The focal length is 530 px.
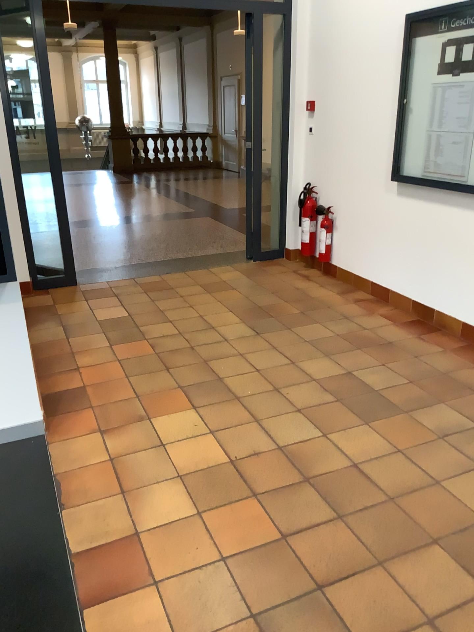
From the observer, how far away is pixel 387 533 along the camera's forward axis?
1.99 meters

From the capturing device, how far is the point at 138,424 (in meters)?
2.68

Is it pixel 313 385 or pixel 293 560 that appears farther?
pixel 313 385

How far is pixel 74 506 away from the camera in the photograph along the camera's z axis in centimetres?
212

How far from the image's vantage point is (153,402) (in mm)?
2885

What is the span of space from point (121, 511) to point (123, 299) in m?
2.50

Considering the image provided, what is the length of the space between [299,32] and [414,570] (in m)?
4.71

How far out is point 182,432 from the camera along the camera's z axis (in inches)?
103

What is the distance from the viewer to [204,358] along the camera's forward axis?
3.40 metres

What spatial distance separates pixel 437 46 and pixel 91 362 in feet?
10.0

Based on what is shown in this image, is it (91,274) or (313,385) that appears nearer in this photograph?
(313,385)

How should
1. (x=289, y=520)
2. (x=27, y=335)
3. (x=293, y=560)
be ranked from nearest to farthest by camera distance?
(x=293, y=560) < (x=289, y=520) < (x=27, y=335)

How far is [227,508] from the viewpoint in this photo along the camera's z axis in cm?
211

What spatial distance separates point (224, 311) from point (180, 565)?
2.46 metres

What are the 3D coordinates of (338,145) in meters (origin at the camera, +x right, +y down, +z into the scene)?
(0.90, -1.44, 4.63)

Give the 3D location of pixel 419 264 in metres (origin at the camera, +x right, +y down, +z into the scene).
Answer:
(1.38, -0.34, 3.94)

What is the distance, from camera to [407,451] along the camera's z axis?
8.07ft

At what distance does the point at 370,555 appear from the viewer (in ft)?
6.19

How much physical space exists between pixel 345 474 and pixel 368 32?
3.41 m

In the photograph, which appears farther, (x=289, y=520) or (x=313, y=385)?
(x=313, y=385)

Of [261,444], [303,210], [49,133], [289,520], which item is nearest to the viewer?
[289,520]

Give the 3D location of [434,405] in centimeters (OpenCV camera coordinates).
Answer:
(108, 52, 286)

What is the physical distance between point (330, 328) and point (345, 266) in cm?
115
